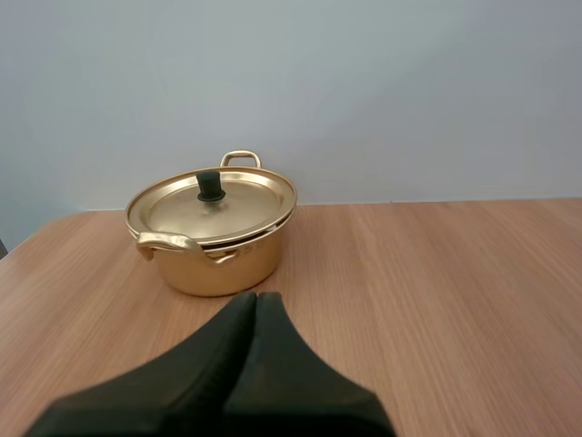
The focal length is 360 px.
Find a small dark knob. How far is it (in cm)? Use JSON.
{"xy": [209, 179], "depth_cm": 34.3}
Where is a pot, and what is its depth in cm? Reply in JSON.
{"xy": [209, 225], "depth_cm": 31.3}
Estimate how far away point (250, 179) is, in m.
0.41
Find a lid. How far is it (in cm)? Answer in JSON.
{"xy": [225, 204], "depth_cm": 34.6}
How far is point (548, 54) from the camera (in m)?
0.41
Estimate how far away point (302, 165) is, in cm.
47.9
